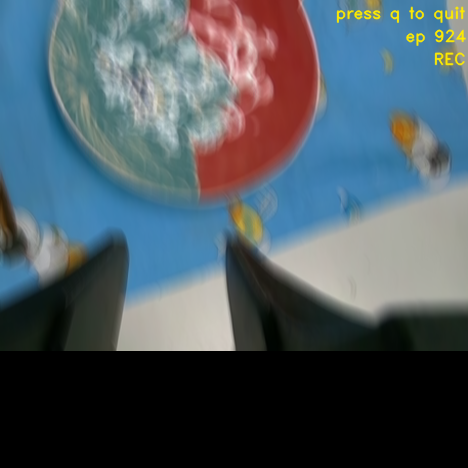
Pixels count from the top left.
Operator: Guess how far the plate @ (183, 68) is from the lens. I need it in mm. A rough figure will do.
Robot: The depth is 324 millimeters.
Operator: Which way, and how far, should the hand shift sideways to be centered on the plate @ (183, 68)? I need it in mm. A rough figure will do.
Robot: I'd say 2 millimeters to the right.
